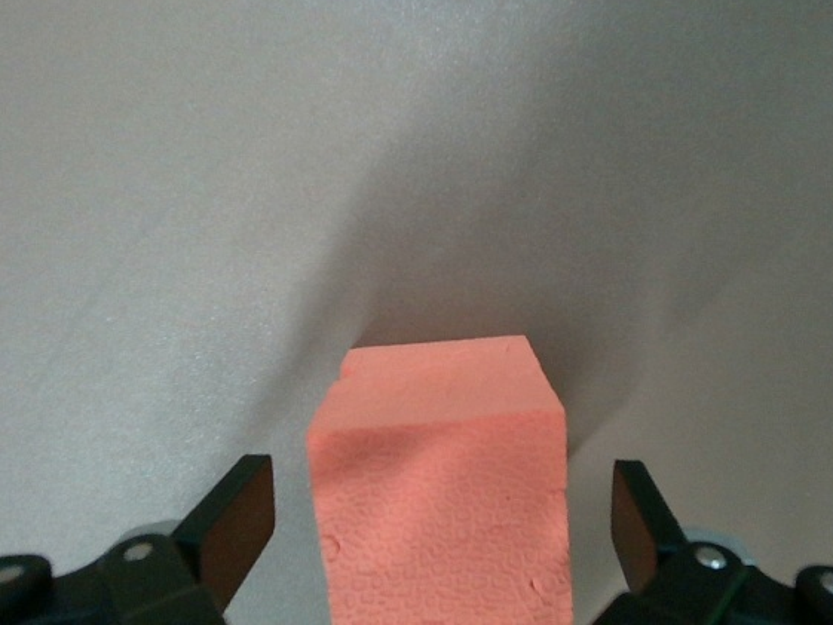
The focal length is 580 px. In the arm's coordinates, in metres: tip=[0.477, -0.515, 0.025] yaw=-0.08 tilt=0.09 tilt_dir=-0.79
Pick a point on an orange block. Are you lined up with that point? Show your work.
Orange block: pixel (441, 490)
Where the gripper would land: (443, 492)
Offset right in the picture ≈ -0.001 m
Offset up in the picture ≈ 0.020 m
Picture right, in the arm's axes = (cos(yaw), sin(yaw)) = (cos(-0.08), sin(-0.08)) = (0.997, -0.080)
Picture up, in the arm's axes = (-sin(yaw), cos(yaw)) = (0.080, 0.997)
Move = offset right × picture right + offset up × picture up = -0.001 × (0.997, -0.080) + 0.020 × (0.080, 0.997) = (0.001, 0.020) m
Goal = tip + move = (0.477, -0.515) + (0.001, 0.020) = (0.478, -0.495) m
Length of the move = √(0.001² + 0.020²) = 0.02002 m
Lined up (within 0.02 m)? 0.02002 ≥ 0.02, so no
